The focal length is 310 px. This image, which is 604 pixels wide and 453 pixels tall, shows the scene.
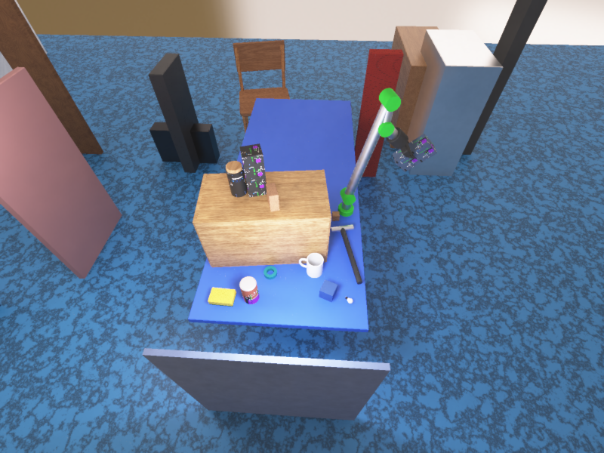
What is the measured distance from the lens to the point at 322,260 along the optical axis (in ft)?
4.454

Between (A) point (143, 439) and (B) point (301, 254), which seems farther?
(A) point (143, 439)

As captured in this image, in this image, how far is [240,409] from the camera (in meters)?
1.535

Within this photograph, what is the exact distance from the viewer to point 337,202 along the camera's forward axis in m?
1.677

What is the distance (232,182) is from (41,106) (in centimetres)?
135.9

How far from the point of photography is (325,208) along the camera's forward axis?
4.032 feet

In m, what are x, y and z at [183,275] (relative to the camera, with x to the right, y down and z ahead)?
(-0.802, 0.330, 2.120)

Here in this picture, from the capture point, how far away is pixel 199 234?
123.2 centimetres

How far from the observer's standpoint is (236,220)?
1.190 metres

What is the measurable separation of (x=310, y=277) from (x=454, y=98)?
1.760 m

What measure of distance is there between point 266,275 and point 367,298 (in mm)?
892

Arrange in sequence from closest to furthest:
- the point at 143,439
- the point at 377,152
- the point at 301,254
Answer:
the point at 301,254
the point at 143,439
the point at 377,152

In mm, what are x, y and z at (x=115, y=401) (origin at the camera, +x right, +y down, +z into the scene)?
(-971, 912, 1631)

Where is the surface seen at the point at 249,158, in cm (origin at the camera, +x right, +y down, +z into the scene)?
(-18.9, -24.6, 112.5)

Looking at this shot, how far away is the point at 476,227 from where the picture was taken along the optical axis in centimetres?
238.3

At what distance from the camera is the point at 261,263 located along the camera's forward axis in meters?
1.408

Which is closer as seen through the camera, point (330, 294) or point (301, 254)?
point (330, 294)

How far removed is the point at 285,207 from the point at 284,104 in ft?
4.562

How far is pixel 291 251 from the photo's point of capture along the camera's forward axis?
1349mm

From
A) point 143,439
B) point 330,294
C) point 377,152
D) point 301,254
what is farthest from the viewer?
point 377,152

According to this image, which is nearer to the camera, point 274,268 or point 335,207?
point 274,268

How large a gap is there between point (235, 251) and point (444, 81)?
1857 millimetres

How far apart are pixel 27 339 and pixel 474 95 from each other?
326.6cm
